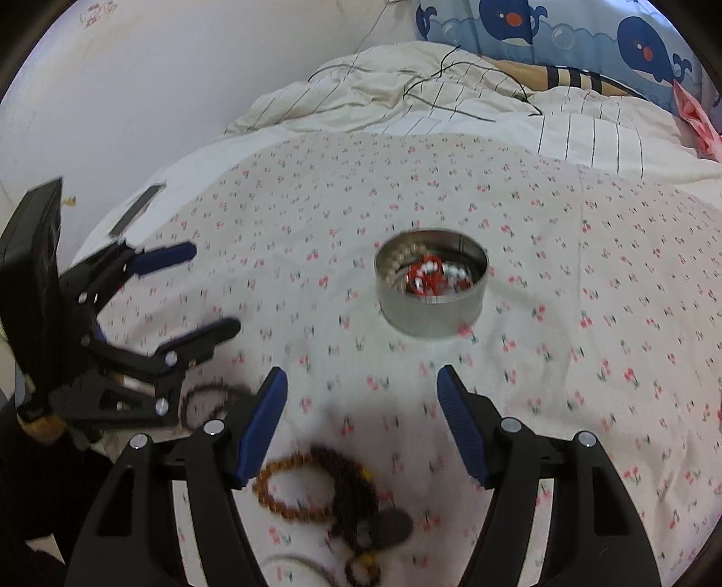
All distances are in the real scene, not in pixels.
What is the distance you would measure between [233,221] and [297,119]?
395 millimetres

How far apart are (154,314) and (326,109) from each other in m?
0.639

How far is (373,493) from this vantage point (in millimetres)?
158

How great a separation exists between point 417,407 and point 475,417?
115 millimetres

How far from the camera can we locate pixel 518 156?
362 millimetres

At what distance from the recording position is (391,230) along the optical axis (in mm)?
312

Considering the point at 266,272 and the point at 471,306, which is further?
the point at 266,272

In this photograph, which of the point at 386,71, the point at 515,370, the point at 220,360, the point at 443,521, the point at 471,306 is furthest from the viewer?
the point at 386,71

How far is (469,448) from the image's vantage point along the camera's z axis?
0.077 m

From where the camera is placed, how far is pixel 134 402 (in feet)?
0.306

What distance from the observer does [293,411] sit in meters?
0.223

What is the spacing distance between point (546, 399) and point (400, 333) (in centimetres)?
13.4

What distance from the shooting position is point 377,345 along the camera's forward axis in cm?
23.2

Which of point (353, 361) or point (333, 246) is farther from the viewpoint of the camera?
point (333, 246)

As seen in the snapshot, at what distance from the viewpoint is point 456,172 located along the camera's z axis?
36.7cm

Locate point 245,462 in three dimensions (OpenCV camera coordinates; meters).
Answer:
(-0.034, 0.046, 0.066)

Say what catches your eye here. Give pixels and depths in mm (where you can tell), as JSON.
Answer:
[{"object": "pendant", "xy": [361, 501], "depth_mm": 153}, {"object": "amber bead bracelet", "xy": [293, 490]}]

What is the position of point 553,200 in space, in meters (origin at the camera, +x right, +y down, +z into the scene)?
(0.249, -0.134, 0.281)
